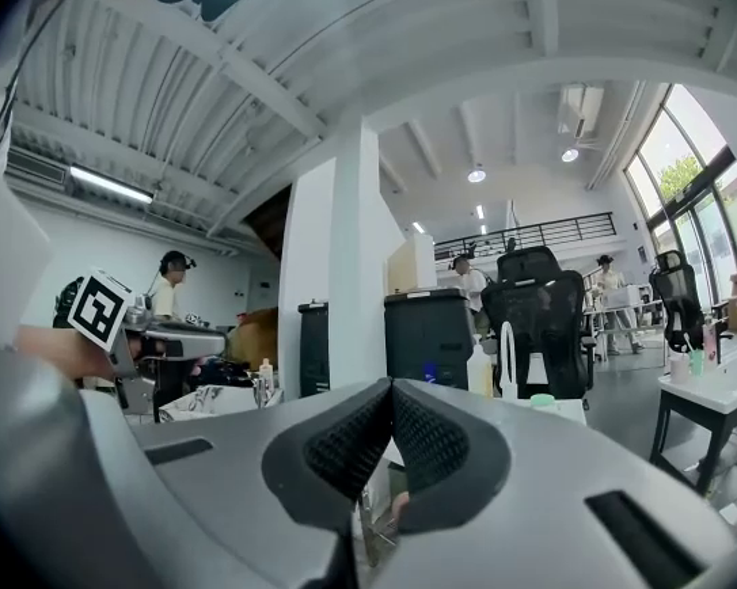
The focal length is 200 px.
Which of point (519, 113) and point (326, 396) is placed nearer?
point (326, 396)

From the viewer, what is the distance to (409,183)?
6.189 metres

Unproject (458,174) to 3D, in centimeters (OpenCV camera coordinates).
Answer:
(279.8, -381.5, 548.1)

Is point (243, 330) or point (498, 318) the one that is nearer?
point (498, 318)

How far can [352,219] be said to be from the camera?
1.113 m

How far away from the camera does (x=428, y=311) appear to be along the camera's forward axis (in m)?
1.145

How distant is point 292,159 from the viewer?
5.524 ft

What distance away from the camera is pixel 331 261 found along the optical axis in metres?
1.157

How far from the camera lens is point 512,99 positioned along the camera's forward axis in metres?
2.753

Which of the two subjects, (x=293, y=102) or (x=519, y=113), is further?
(x=519, y=113)

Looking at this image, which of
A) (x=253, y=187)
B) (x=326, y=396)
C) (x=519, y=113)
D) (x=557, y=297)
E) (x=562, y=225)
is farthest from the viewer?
(x=562, y=225)

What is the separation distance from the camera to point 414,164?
5.335 m

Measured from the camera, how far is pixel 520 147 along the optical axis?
153.96 inches

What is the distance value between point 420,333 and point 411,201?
6267mm

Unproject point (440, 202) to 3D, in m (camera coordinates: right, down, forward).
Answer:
(2.262, -2.915, 5.872)

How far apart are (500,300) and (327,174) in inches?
87.08

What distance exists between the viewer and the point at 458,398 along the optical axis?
7.9cm

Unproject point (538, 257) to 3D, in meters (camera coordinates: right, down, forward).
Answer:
(0.819, -0.169, 0.790)

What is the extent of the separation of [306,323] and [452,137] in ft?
18.829

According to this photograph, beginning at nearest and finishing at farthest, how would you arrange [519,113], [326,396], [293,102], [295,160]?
[326,396] < [293,102] < [295,160] < [519,113]

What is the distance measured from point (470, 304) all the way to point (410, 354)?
459mm

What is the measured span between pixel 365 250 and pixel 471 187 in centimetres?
609.5

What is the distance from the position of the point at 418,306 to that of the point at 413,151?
18.268 ft
